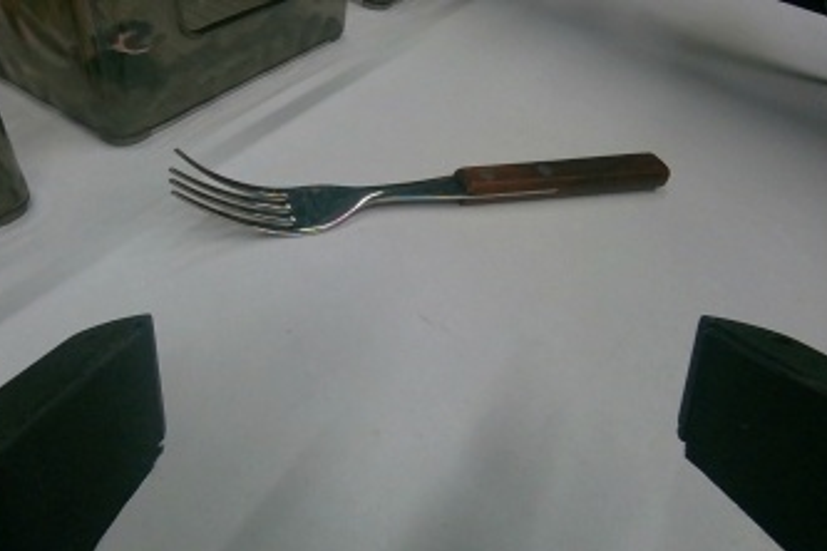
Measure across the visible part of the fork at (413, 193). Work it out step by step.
Actual size ≈ 16.4 cm
Edges: (172, 191), (584, 196)
Apparent size = sqrt((584 - 172)^2 + (196 - 191)^2) = 412 px
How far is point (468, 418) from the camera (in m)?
0.149
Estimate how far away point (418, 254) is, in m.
0.189
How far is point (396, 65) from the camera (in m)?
0.278
